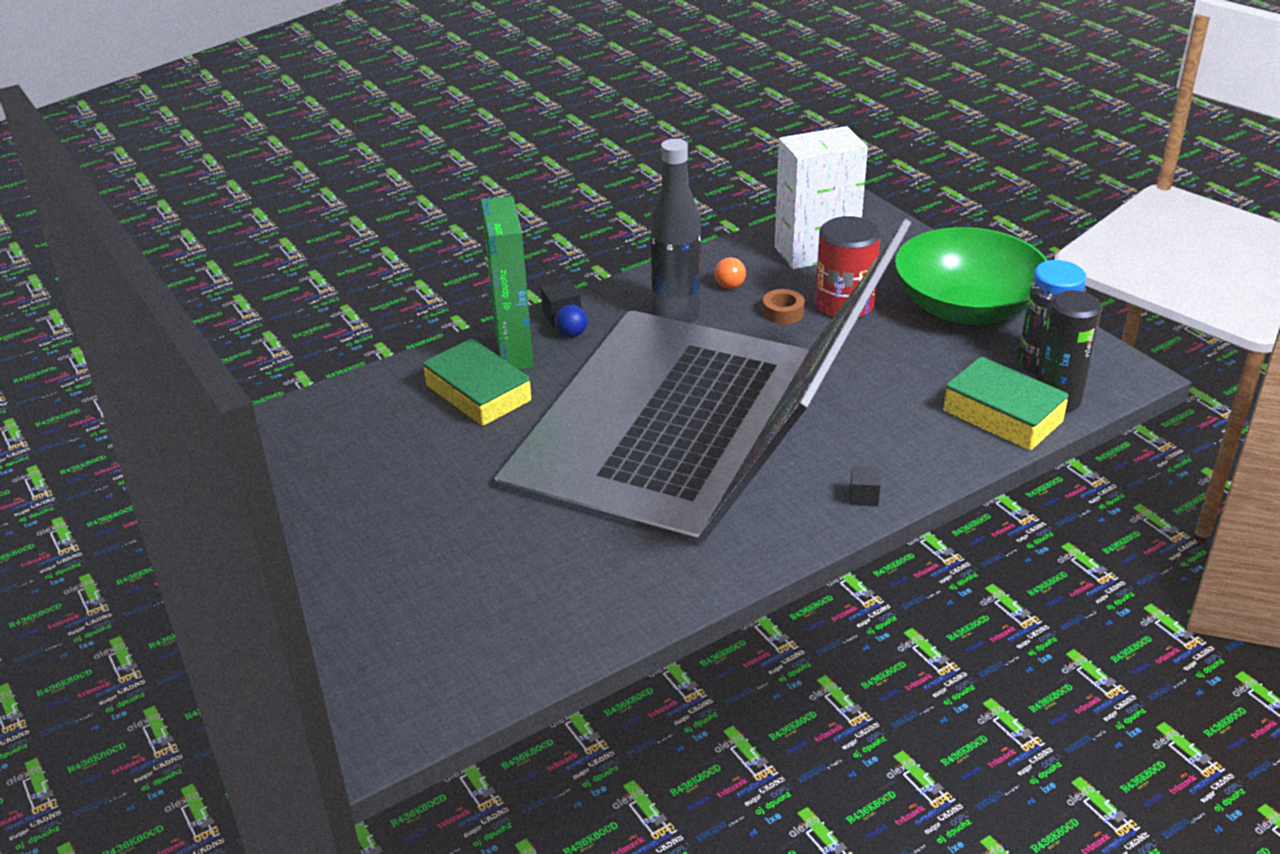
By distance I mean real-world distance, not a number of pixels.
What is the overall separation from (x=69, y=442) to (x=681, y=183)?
1.903m

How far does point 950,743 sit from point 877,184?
194.3 centimetres

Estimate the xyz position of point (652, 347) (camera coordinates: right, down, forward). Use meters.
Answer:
(0.015, -0.095, 1.670)

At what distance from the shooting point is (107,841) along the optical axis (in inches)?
86.11

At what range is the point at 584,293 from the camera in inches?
70.55

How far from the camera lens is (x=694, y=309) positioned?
172.5 centimetres

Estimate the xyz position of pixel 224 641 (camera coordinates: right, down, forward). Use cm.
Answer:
(-39.4, 20.3, 131.9)

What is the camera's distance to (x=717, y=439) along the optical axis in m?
1.525

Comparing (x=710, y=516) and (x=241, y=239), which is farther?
(x=241, y=239)

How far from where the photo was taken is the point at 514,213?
1584 millimetres

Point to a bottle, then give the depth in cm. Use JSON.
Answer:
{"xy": [675, 240], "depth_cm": 165.3}

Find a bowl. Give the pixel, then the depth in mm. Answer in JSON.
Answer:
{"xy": [968, 274], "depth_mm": 1788}

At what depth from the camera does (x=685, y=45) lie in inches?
182.01

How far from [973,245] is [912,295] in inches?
6.12

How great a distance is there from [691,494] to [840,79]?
3.203m

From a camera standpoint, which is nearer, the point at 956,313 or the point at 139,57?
the point at 956,313

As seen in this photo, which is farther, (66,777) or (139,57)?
(139,57)

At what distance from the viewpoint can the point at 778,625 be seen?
2521 mm

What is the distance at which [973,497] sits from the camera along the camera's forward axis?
1474 mm
